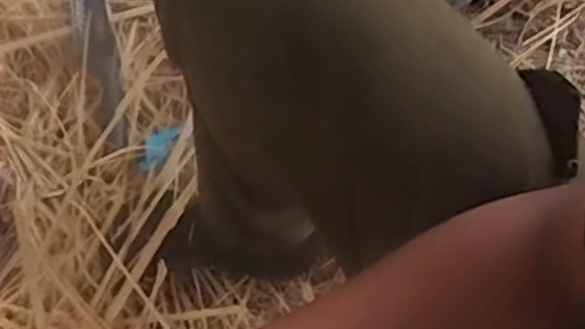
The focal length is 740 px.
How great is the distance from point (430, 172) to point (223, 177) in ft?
0.952

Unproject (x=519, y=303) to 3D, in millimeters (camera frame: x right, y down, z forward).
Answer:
(116, 70, 377)

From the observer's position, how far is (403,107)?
402 mm

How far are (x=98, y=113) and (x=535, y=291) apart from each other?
59.8 centimetres

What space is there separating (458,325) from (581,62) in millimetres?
475

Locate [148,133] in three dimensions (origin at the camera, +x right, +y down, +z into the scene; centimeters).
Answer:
(-16.6, -3.7, 86.1)

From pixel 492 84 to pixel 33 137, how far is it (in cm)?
58.7

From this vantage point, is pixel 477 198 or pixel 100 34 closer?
pixel 477 198

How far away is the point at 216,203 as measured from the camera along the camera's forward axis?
692 mm

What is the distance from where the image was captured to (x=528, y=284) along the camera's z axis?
374mm

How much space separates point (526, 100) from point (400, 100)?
0.083m

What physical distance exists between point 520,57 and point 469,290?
0.449 m

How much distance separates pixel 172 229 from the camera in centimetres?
75.1

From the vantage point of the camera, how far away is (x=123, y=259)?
2.522 feet

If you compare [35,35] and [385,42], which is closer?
[385,42]

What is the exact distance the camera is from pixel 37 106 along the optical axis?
85.9cm

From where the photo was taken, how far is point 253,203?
0.674 metres

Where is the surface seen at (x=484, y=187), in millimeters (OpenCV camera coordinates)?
(106, 13, 402)

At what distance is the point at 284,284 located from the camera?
815mm

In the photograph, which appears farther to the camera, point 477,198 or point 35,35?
point 35,35

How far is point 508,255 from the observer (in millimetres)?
379
